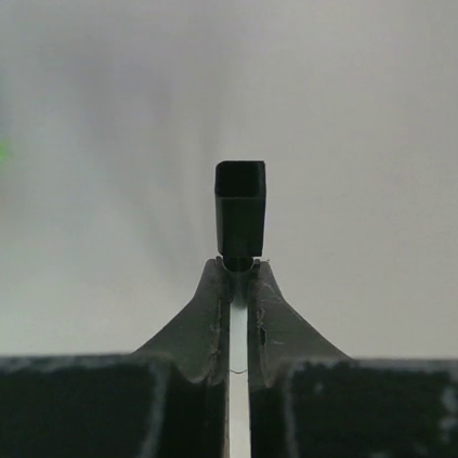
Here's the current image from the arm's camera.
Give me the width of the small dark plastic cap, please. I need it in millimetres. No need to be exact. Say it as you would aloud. twelve millimetres
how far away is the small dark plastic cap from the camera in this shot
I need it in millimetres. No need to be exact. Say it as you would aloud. one hundred sixteen millimetres
